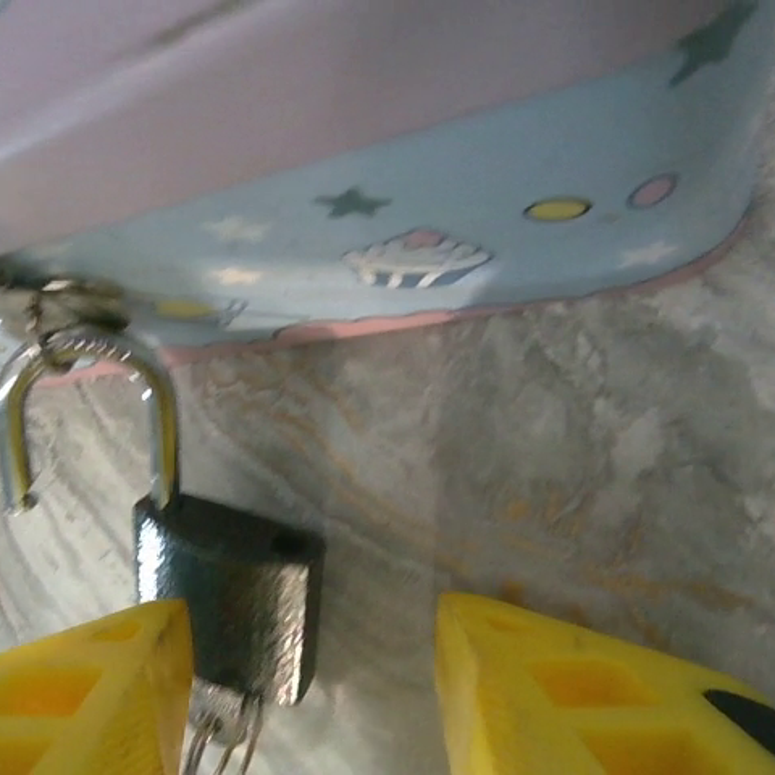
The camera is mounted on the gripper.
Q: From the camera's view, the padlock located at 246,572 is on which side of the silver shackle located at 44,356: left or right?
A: Right.
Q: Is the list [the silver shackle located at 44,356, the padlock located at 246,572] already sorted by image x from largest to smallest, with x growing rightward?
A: No.
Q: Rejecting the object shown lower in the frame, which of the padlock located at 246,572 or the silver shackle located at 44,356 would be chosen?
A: The silver shackle.
